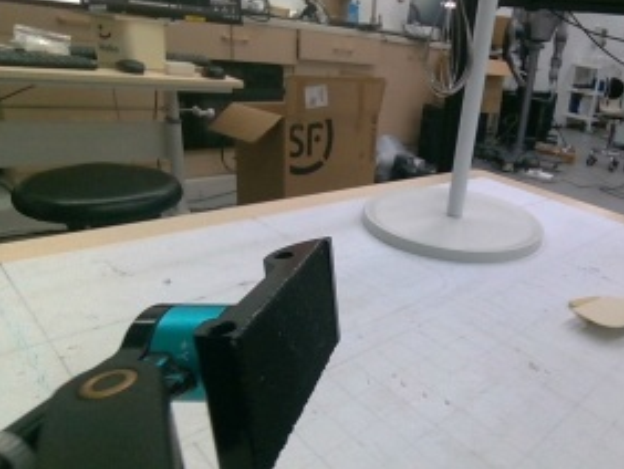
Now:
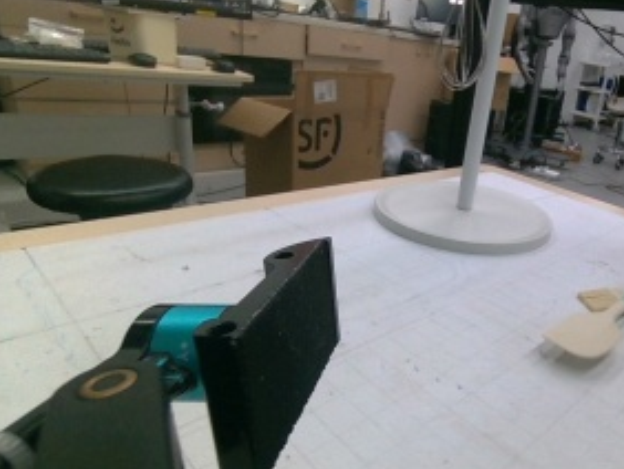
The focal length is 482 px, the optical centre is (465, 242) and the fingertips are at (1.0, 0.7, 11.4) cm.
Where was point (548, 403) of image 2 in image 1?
[537, 417]
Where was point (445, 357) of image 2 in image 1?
[433, 371]
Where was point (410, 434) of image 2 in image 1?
[395, 454]
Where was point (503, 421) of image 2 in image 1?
[491, 437]
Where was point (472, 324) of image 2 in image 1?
[461, 335]
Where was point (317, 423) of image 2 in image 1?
[299, 444]
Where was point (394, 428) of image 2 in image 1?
[380, 447]
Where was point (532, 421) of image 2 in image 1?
[521, 437]
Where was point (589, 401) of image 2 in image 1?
[580, 415]
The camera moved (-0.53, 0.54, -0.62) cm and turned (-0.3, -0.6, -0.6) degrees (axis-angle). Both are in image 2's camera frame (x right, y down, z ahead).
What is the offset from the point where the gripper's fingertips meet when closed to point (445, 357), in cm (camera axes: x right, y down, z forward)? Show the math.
Match in image 1: (433, 371)
Lens distortion: small
With the camera's turn undone = (433, 371) rotated by (0.3, 0.6, 0.6) degrees = (437, 368)
Parallax in y = 368 - 357 = 11 px
Pixels from centre = 368 - 242 = 126 px
Depth = (focal length * move down - pixels from centre * move ahead) / parallax = (482 * 0.54 - 126 * (-0.62)) / 11 = (260.28 - (-78.12)) / 11 = 338.4 / 11 = 30.8 cm
Right of the camera = (x - centre x) * depth / focal length = (445 - 465) * 30.8 / 482 = -1.3 cm
Down from the camera = (y - centre y) * depth / focal length = (357 - 242) * 30.8 / 482 = 7.3 cm
From the fingertips = (right, down, depth) - fingertips = (-1.3, 7.3, 30.8) - (1.0, 0.7, 11.4) = (-2.3, 6.6, 19.4) cm
If I closed now, would that point be between the fingertips? no
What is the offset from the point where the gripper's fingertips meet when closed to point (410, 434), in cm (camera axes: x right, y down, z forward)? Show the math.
Match in image 1: (395, 454)
Lens distortion: small
With the camera's turn undone = (395, 454) rotated by (0.3, 0.6, 0.6) degrees = (398, 450)
Parallax in y = 450 - 434 = 16 px
Pixels from centre = 450 - 242 = 208 px
Depth = (focal length * move down - pixels from centre * move ahead) / parallax = (482 * 0.54 - 208 * (-0.62)) / 16 = (260.28 - (-128.96)) / 16 = 389.24 / 16 = 24.3 cm
Right of the camera = (x - centre x) * depth / focal length = (410 - 465) * 24.3 / 482 = -2.8 cm
Down from the camera = (y - centre y) * depth / focal length = (434 - 242) * 24.3 / 482 = 9.7 cm
From the fingertips = (right, down, depth) - fingertips = (-2.8, 9.7, 24.3) - (1.0, 0.7, 11.4) = (-3.8, 9.0, 12.9) cm
If I closed now, would that point be between the fingertips? no
